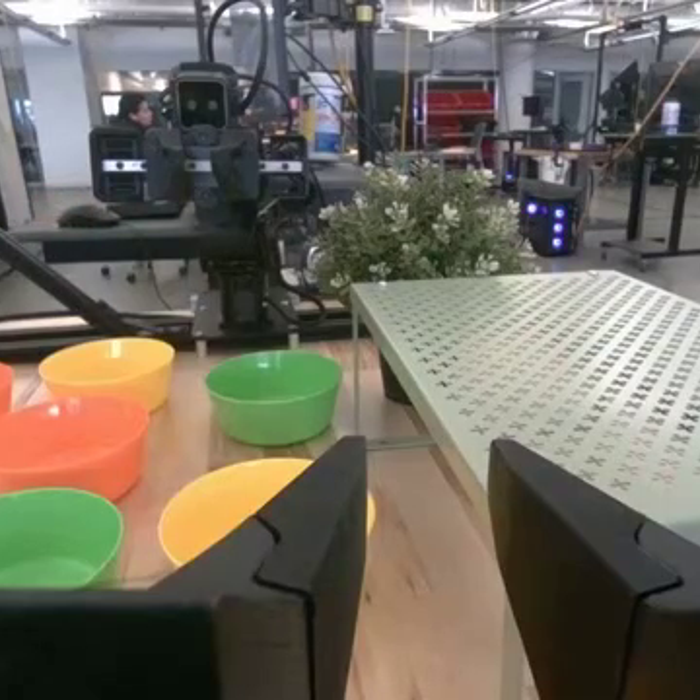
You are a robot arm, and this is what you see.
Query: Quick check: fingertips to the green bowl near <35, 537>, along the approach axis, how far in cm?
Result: 21.7
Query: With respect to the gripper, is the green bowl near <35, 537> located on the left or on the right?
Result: left
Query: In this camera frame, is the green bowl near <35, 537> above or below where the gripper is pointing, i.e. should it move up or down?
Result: down
